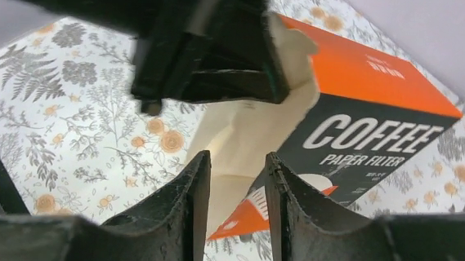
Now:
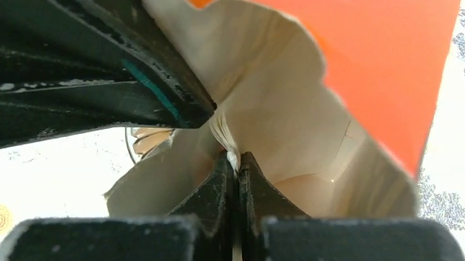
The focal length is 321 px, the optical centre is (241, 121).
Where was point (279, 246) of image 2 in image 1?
on the gripper
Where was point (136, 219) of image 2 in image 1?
on the gripper
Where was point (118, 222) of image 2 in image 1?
on the gripper
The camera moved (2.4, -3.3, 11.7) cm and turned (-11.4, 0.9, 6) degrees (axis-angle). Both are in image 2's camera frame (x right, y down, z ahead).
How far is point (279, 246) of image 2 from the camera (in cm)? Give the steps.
In image 1: it moves with the camera, so can't triangulate
Estimated depth ≈ 3.3 cm
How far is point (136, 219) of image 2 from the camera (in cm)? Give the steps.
In image 1: it moves with the camera, so can't triangulate
Estimated depth ≈ 3.5 cm
